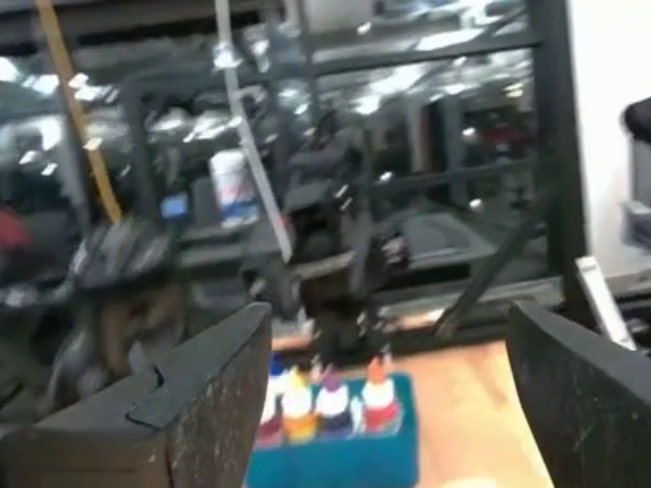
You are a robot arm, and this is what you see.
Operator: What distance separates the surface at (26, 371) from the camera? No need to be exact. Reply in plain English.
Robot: The surface at (26, 371) lies at roughly 2.6 meters from the camera.
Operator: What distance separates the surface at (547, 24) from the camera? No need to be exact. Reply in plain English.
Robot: The surface at (547, 24) lies at roughly 0.7 meters from the camera.
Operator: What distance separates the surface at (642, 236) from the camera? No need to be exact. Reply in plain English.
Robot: The surface at (642, 236) lies at roughly 2.4 meters from the camera.
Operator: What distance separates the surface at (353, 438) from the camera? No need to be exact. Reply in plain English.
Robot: The surface at (353, 438) lies at roughly 0.5 meters from the camera.
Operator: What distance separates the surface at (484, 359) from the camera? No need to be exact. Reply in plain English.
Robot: The surface at (484, 359) lies at roughly 0.7 meters from the camera.
